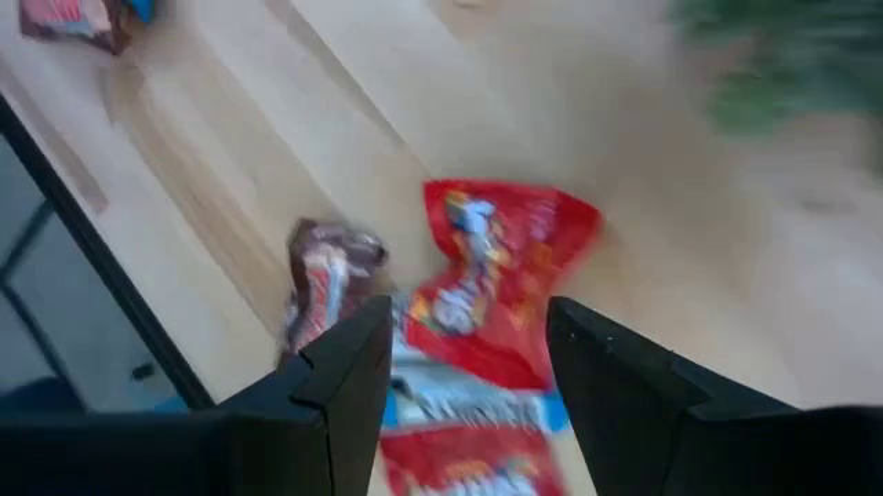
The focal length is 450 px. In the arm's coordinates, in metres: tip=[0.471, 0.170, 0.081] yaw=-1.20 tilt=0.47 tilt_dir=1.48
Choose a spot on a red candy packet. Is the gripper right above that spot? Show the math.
Red candy packet: pixel (513, 229)
Spot straight below the gripper: (540, 269)
Gap right in the image ≈ -0.011 m
Gap up in the image ≈ 0.014 m
Image right, in the arm's axes = (cos(yaw), sin(yaw)) = (cos(-1.20), sin(-1.20)) = (0.362, -0.932)
Image up, in the arm's axes = (-sin(yaw), cos(yaw)) = (0.932, 0.362)
Move = gap right · image right + gap up · image up = -0.011 · (0.362, -0.932) + 0.014 · (0.932, 0.362) = (0.009, 0.015) m
Goal = tip + move = (0.471, 0.170) + (0.009, 0.015) = (0.480, 0.185) m
Distance to move = √(0.009² + 0.015²) = 0.017 m
Lined up (within 0.02 m)? 0.017 < 0.02, so yes
